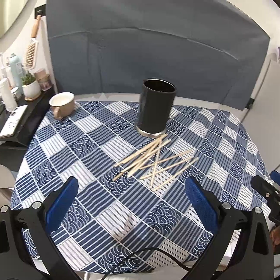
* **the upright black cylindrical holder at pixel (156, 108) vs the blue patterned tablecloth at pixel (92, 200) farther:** The upright black cylindrical holder.
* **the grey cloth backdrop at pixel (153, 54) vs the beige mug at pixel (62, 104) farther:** The grey cloth backdrop.
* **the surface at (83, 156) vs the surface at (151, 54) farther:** The surface at (151, 54).
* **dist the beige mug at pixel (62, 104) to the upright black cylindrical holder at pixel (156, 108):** 13 inches.
